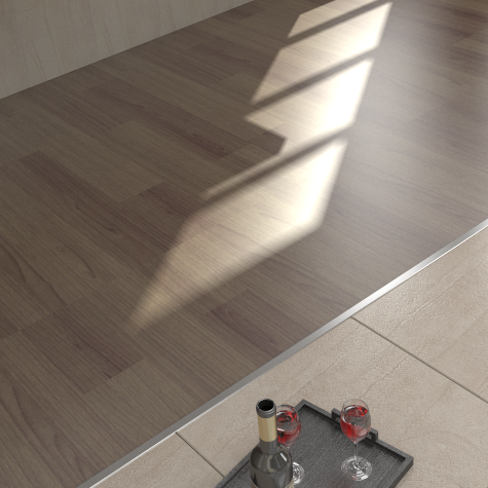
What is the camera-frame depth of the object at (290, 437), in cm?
165.0
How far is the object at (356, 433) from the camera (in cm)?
164.4
